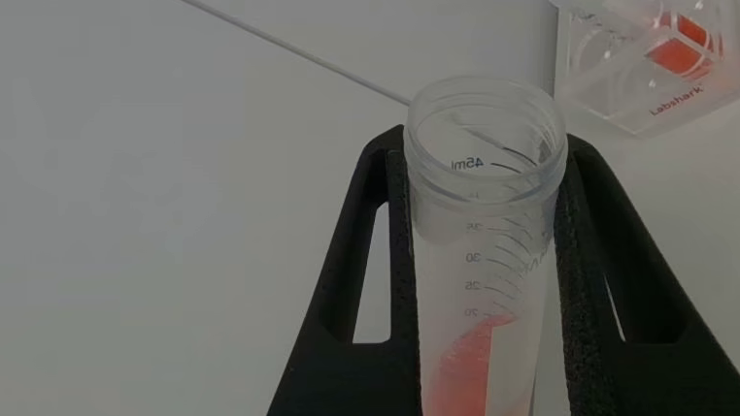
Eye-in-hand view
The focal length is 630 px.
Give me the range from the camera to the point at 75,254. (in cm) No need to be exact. The point at 75,254 has a depth from the camera of 33 cm.
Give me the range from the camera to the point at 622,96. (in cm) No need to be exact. The point at 622,96 has a depth from the camera of 37 cm.
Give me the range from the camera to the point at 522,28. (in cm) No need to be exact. The point at 522,28 has a depth from the camera of 54 cm.
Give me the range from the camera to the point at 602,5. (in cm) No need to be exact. The point at 602,5 has a depth from the camera of 33 cm.
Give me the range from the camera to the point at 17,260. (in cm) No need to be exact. The point at 17,260 has a depth from the camera of 32 cm.
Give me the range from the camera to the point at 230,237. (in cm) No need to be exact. The point at 230,237 has a depth from the camera of 37 cm.
